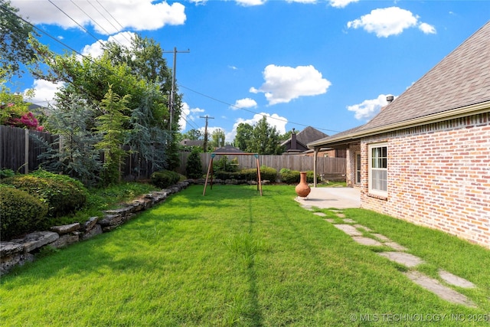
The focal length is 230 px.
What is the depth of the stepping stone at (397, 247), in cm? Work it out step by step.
Edges: (384, 243), (407, 250)
Real size ≈ 39.6 cm
Size in the image = √((407 − 384)² + (250 − 243)²) = 24 px
Distance = focal length × real size / size in the image = 230 × 39.6 / 24 = 379.5 cm
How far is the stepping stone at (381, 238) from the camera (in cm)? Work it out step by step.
Edges: (371, 234), (391, 240)
Real size ≈ 37.8 cm
Size in the image = √((391 − 371)² + (240 − 234)²) = 21 px
Distance = focal length × real size / size in the image = 230 × 37.8 / 21 = 414.0 cm
